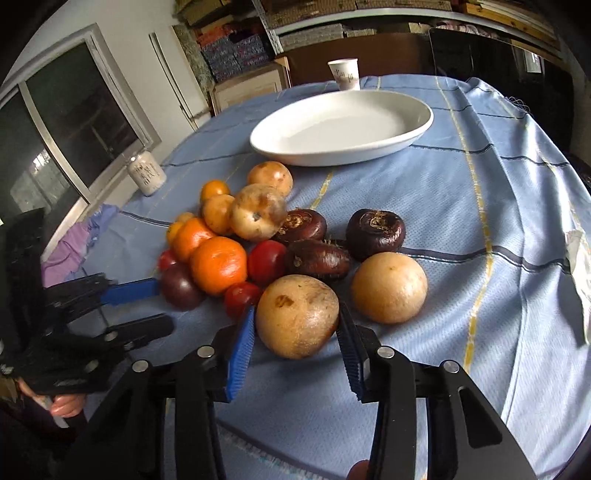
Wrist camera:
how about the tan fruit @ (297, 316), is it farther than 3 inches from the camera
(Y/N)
Y
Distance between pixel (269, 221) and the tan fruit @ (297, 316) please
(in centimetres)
Roughly 8.0 centimetres.
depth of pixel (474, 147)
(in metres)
Maybe 0.195 metres.
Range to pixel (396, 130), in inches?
The depth is 10.0 inches.
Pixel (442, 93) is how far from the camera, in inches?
Around 13.1 inches.
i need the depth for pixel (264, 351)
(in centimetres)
Roughly 13.2 centimetres.
